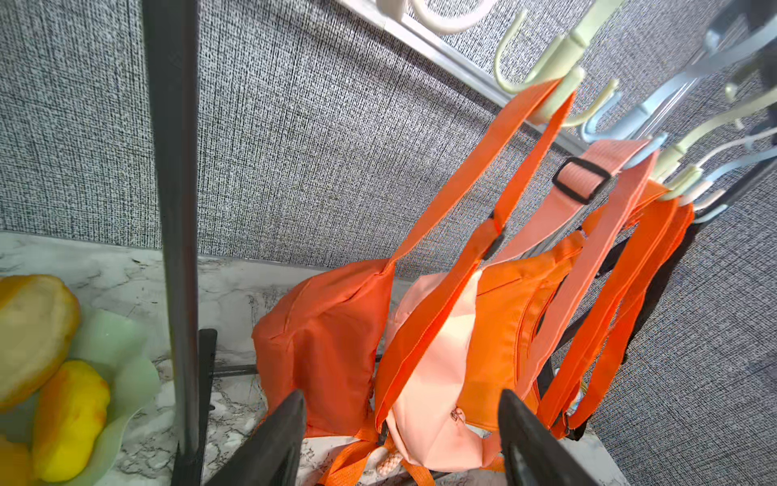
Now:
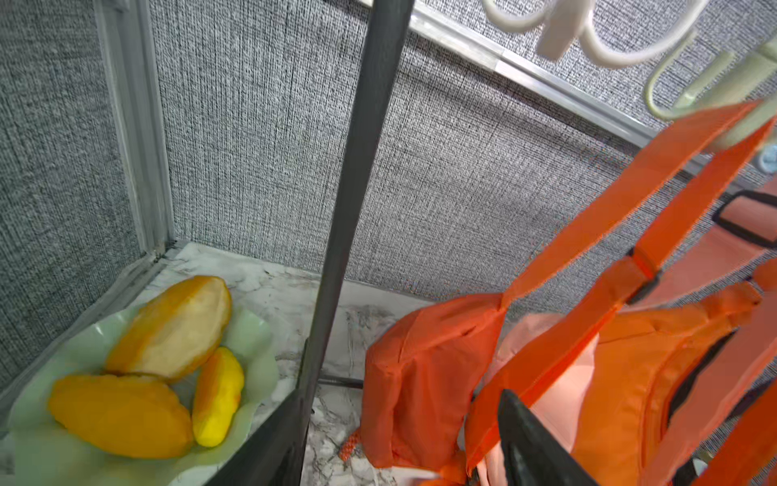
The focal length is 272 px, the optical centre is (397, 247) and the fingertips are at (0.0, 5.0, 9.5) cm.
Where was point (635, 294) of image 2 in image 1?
[487, 251]
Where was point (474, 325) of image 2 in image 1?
[357, 289]
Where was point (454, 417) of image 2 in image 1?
[359, 380]
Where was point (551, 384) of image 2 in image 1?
[435, 336]
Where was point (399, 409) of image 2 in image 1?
[301, 381]
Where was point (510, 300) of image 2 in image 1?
[393, 263]
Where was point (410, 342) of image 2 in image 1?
[295, 312]
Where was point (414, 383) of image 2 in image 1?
[312, 353]
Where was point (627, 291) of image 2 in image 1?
[483, 249]
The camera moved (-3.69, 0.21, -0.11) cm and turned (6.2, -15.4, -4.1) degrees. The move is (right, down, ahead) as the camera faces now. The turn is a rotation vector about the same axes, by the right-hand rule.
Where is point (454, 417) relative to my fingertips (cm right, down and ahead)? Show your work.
Same point in image 1: (359, 380)
Lens distortion: small
With the camera's turn undone = (359, 380) rotated by (-6.2, 15.4, 4.1) degrees = (421, 417)
Shift in x = 421 - 454 = -33 px
Pixels from centre = 421 - 397 = 24 px
Depth = (focal length * move right - pixels from centre * move ahead) / shift = (272 * (-3.69) - 24 * (-0.11)) / (-33) = (-1003.68 - (-2.64)) / (-33) = -1001.04 / (-33) = 30.3 cm
Right of the camera: about 6.3 cm
Down from the camera: about 17.7 cm
Offset = (right, down, depth) - fingertips = (6.3, 17.7, 30.3) - (0.0, 5.0, 9.5) = (6.3, 12.7, 20.8) cm
Between the fingers? no
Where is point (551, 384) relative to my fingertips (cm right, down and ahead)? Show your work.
Same point in image 1: (435, 336)
Lens distortion: small
With the camera's turn undone = (435, 336) rotated by (-6.2, 15.4, 4.1) degrees = (509, 384)
Shift in x = 509 - 551 = -42 px
Pixels from centre = 509 - 397 = 112 px
Depth = (focal length * move right - pixels from centre * move ahead) / shift = (272 * (-3.69) - 112 * (-0.11)) / (-42) = (-1003.68 - (-12.32)) / (-42) = -991.36 / (-42) = 23.6 cm
Right of the camera: about 13.5 cm
Down from the camera: about 11.1 cm
Offset = (right, down, depth) - fingertips = (13.5, 11.1, 23.6) - (0.0, 5.0, 9.5) = (13.5, 6.1, 14.1) cm
Between the fingers? no
